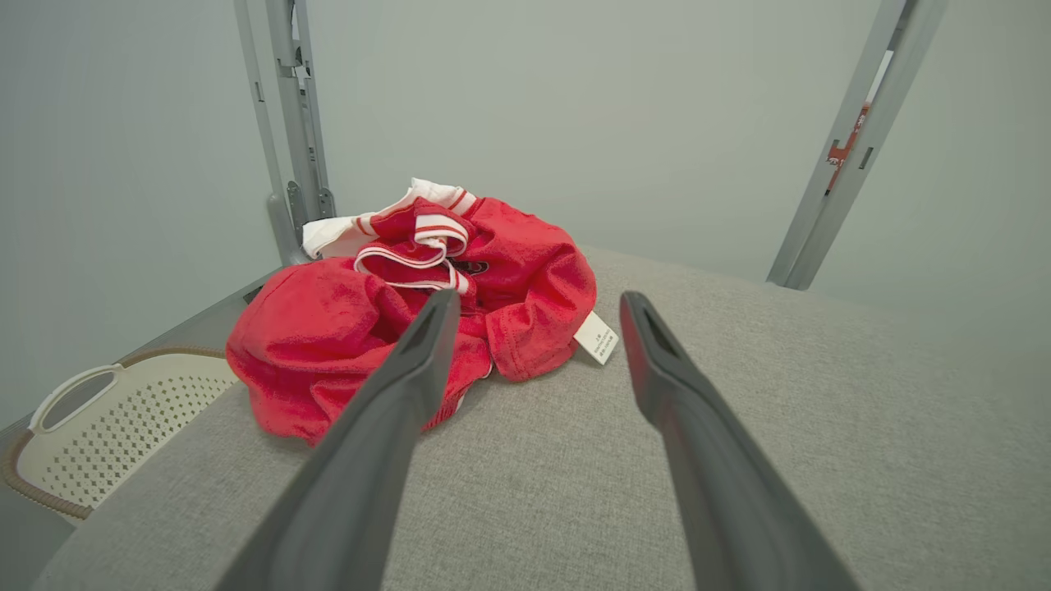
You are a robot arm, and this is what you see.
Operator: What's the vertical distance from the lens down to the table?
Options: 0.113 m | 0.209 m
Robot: 0.209 m
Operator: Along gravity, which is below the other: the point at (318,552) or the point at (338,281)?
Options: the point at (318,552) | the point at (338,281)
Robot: the point at (338,281)
